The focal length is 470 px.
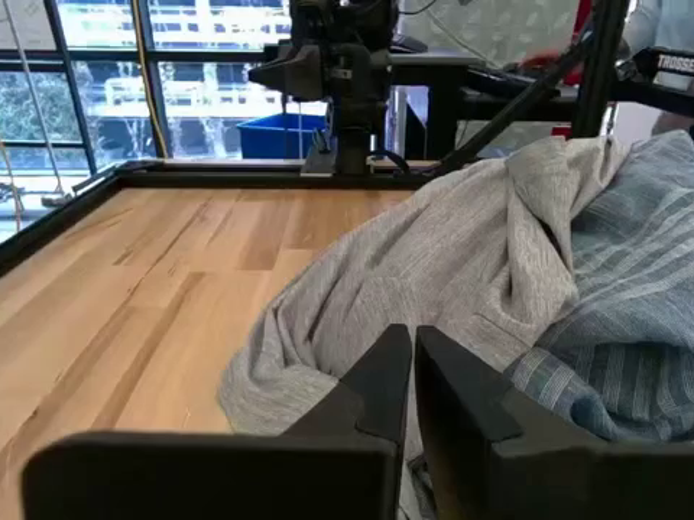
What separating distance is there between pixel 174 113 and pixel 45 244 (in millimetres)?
2984

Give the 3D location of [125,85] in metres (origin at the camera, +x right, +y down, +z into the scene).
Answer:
(-1.456, -1.147, 3.141)

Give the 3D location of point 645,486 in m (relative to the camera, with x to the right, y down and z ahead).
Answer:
(0.023, 0.017, 0.034)

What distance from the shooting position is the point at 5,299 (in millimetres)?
445

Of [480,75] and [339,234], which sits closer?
[339,234]

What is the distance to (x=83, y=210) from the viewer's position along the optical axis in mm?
687

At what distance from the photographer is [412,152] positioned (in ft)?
5.498

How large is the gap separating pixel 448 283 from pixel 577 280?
0.078 meters

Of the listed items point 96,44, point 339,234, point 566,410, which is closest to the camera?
point 566,410

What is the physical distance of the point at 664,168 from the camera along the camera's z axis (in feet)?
1.130

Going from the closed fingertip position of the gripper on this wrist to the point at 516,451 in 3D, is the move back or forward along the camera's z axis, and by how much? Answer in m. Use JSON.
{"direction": "back", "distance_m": 0.055}

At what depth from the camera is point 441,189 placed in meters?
0.390

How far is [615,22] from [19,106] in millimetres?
3527

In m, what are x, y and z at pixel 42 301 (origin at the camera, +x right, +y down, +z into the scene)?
(-0.282, 0.038, 0.445)

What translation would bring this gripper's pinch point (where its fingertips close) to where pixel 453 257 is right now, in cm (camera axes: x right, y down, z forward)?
(5.7, -2.2, 20.5)

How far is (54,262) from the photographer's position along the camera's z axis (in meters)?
0.532

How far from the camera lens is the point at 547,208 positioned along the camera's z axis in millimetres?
310

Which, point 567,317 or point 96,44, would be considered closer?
point 567,317

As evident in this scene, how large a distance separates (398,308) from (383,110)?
50.8 centimetres

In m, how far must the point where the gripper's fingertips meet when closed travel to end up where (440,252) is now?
0.218

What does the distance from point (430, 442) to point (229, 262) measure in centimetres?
48.7

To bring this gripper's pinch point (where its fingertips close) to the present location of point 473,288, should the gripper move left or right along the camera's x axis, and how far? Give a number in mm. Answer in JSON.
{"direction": "right", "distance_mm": 64}

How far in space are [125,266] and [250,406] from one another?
0.327 meters

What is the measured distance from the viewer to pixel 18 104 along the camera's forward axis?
306.6cm

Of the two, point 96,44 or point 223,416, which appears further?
point 96,44

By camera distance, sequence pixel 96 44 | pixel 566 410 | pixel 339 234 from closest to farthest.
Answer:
pixel 566 410 → pixel 339 234 → pixel 96 44

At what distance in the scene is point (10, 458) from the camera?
27.7cm
